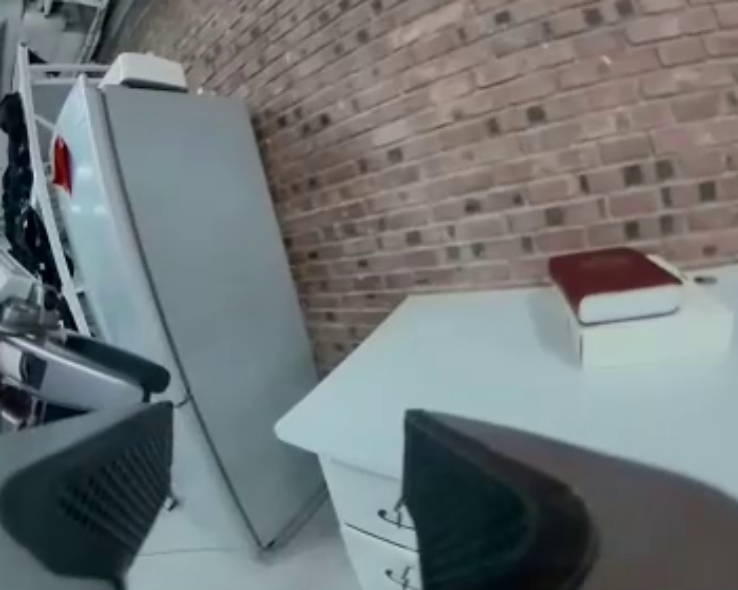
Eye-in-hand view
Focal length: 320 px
What distance separates the drawers at (382, 529) from the camera?
Options: 52 cm | 26 cm
52 cm
Please compare the point at (519, 350) and the point at (220, 64) and say which is nearer to the camera.
Options: the point at (519, 350) | the point at (220, 64)
the point at (519, 350)
What's the camera depth reading for the point at (458, 247)?
Options: 132 cm | 35 cm | 84 cm | 54 cm
84 cm
depth from camera for the point at (542, 422)
Options: 27 cm | 19 cm | 13 cm | 39 cm
39 cm
the camera and the point at (538, 378) more than 90 cm apart?
Options: No | Yes
No
What depth would a depth sensor at the camera report for the point at (494, 70)?
Options: 129 cm | 263 cm | 63 cm | 534 cm
63 cm
Is the point at (329, 232) less than 200 cm from the camera?
Options: No | Yes
Yes
